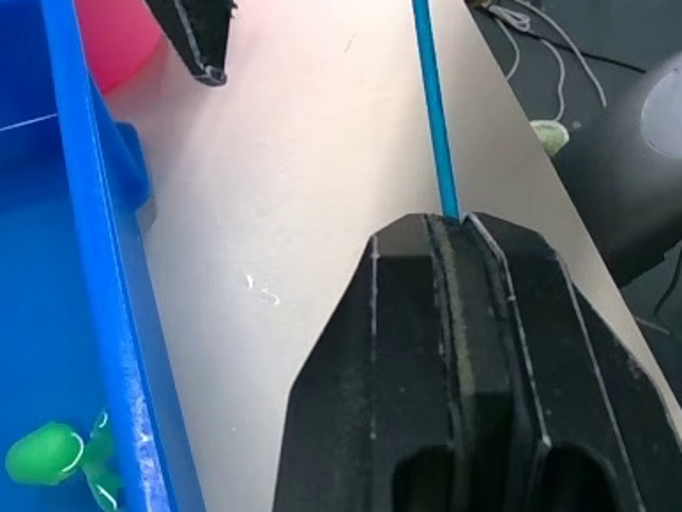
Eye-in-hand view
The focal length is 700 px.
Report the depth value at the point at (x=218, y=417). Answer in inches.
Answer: 9.2 inches.
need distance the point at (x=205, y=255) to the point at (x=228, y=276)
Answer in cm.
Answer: 1.4 centimetres.
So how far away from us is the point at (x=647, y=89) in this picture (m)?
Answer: 0.408 metres.
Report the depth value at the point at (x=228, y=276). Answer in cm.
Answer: 27.0 centimetres.
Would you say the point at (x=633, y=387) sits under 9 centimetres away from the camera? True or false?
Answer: True.
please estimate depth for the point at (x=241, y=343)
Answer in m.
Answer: 0.253 metres.
